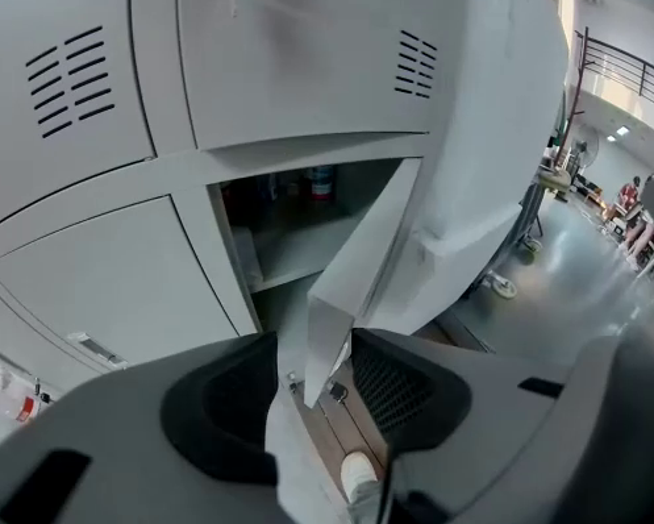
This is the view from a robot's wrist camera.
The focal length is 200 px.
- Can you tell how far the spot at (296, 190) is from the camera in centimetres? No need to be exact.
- Maybe 50 cm.
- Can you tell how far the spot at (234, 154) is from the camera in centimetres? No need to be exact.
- Maybe 13 cm.
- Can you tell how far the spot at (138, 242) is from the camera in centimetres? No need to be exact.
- Maybe 13 cm.
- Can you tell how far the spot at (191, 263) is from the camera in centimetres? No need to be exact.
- Maybe 18 cm.
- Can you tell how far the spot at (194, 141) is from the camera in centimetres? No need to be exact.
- Maybe 11 cm.
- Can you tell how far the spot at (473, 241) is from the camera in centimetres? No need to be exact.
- Maybe 35 cm.
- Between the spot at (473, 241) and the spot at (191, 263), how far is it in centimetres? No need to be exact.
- Around 46 cm.
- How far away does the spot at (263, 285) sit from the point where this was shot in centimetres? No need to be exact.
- 33 cm.
